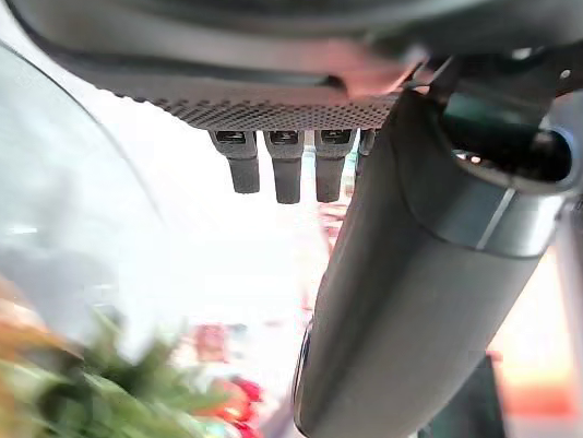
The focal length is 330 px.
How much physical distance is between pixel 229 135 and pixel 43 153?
11.17 inches

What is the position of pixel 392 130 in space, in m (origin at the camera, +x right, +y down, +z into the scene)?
(0.019, -0.016, 0.060)

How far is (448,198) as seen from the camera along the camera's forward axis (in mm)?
51

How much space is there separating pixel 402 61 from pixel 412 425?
3.50 inches

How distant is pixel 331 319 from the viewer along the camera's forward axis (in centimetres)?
7.9

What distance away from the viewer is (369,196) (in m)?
0.062

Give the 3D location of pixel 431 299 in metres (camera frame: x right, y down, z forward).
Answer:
(0.026, 0.015, 0.060)

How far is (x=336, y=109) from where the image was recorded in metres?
0.078

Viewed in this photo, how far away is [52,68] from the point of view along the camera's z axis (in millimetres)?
324

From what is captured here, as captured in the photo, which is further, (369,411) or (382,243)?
(369,411)

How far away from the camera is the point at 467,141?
0.055 metres

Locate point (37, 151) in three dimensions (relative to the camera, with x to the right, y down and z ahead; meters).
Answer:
(-0.229, -0.061, 0.309)

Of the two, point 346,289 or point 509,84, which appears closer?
point 509,84

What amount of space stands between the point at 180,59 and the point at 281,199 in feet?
0.404

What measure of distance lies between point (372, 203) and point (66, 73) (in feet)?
1.282

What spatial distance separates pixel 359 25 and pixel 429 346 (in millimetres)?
61

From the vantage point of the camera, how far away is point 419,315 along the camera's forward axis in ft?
0.207

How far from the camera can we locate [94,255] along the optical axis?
1.151 feet

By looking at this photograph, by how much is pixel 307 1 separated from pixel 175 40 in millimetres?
20

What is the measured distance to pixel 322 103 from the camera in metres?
0.070

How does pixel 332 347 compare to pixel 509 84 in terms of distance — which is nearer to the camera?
pixel 509 84
